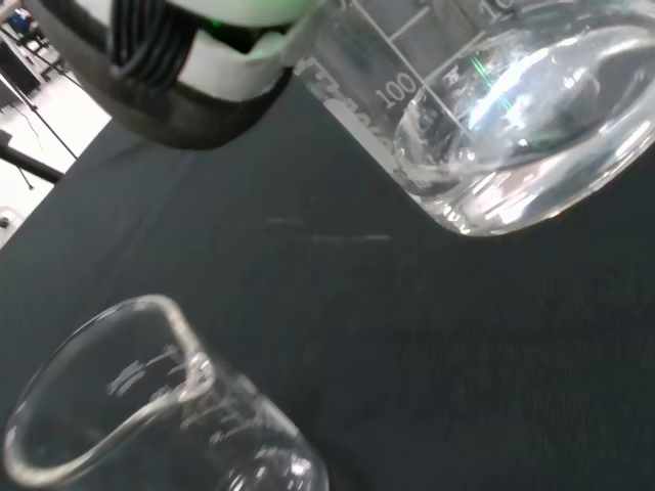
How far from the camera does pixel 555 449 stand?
8.42 inches

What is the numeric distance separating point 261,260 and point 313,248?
40mm

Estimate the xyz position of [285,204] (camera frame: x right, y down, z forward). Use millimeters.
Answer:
(-31, -30, 433)

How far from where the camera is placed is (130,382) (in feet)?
0.783

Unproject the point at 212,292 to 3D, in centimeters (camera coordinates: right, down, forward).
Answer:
(-7.5, 2.9, 39.7)

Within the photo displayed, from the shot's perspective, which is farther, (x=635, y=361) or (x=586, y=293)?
(x=586, y=293)

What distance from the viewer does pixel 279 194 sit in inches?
17.61

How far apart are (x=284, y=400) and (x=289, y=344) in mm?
35

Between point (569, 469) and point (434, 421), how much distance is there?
0.177ft

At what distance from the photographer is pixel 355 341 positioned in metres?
0.299

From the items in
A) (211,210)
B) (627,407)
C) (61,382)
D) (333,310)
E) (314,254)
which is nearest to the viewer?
(627,407)

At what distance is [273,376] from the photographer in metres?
0.310

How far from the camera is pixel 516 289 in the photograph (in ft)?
0.894

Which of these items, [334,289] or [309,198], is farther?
[309,198]

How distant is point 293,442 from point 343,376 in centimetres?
4.9

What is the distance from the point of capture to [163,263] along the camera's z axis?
18.13 inches

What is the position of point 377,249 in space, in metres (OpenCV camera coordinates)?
(0.026, 0.001, 0.343)

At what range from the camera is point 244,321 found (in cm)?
35.7

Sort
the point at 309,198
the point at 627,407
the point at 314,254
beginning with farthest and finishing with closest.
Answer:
1. the point at 309,198
2. the point at 314,254
3. the point at 627,407

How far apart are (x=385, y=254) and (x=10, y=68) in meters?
4.865

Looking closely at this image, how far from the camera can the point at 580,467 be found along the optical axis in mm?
205

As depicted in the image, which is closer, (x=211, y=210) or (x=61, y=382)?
(x=61, y=382)

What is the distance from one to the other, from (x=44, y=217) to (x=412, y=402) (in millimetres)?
552
